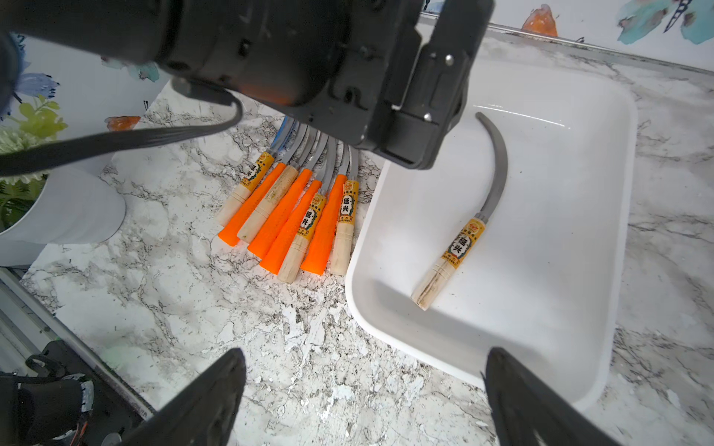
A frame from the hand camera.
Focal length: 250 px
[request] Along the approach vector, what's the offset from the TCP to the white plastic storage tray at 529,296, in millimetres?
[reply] I'd say 171mm.
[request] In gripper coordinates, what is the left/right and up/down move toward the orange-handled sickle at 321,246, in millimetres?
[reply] It's 54mm to the left and 98mm down.
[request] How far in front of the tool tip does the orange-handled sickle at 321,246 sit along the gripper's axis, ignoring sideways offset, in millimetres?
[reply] About 235mm, forward only.
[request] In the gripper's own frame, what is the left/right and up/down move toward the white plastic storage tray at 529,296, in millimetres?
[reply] Shift 204mm to the right and 122mm down.
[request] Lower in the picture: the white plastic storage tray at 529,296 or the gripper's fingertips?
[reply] The gripper's fingertips are lower in the picture.
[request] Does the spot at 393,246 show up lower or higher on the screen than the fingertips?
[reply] The spot at 393,246 is higher in the photo.
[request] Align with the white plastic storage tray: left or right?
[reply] Right for the white plastic storage tray.
